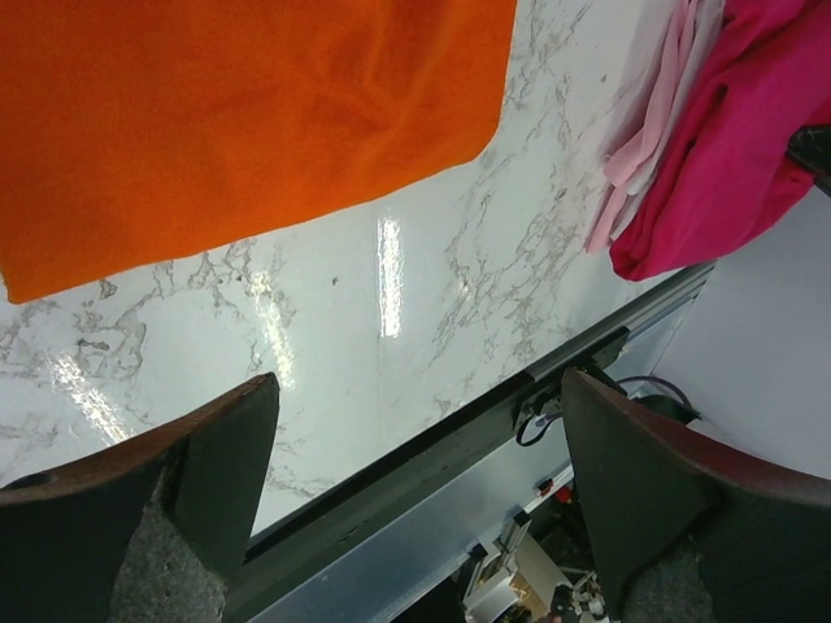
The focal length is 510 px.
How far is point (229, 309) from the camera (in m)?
0.25
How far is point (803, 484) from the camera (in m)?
0.07
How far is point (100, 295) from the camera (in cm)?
20.9
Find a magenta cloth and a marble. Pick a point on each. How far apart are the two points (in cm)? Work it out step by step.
Magenta cloth: at (725, 184), depth ≈ 38.2 cm
Marble: at (391, 308), depth ≈ 33.6 cm
Difference across the image ≈ 26.7 cm
Depth difference = 38.2 - 33.6 = 4.6 cm
Straight-line distance = sqrt(difference across the image^2 + depth difference^2) = sqrt(26.7^2 + 4.6^2) = 27.1 cm
